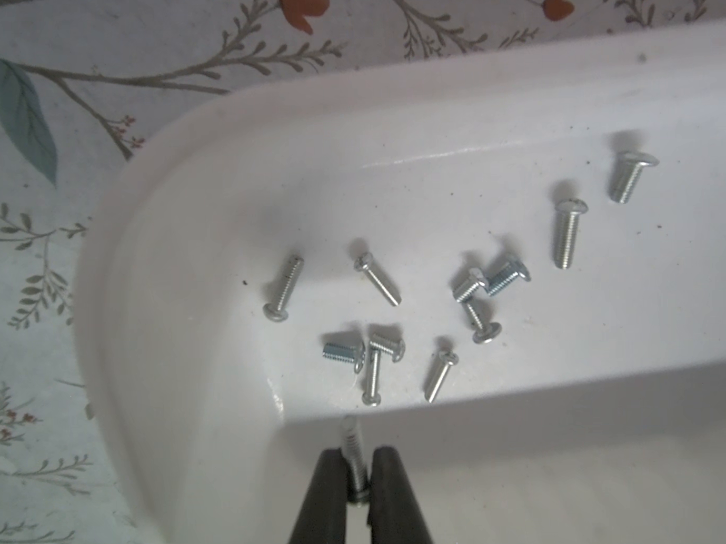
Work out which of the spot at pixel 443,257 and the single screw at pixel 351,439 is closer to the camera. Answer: the single screw at pixel 351,439
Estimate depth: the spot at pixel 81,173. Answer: 0.124 metres
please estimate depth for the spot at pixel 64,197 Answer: 0.126 metres
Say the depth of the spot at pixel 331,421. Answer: 0.148 metres
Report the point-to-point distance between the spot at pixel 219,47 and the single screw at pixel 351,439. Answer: 0.119 metres
